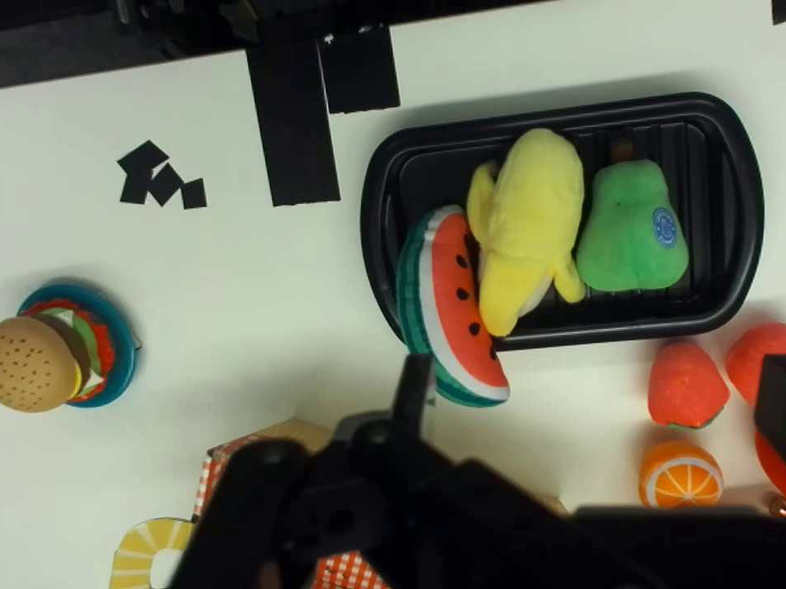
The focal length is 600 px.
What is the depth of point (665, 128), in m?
0.391
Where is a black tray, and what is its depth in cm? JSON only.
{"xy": [706, 192], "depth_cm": 39.6}
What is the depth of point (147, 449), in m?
0.488
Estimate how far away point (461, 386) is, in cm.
37.0
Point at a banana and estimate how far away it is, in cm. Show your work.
Position in the image: (536, 213)
Opposite edges: (520, 136), (535, 305)
Span in pixels = √((535 - 520)² + (305 - 136)²) = 170 px
True span ≈ 10.5 cm
Depth = focal length × true span / span in pixels = 600 × 10.5 / 170 = 37.1 cm
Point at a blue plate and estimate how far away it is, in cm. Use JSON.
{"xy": [125, 351], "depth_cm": 45.8}
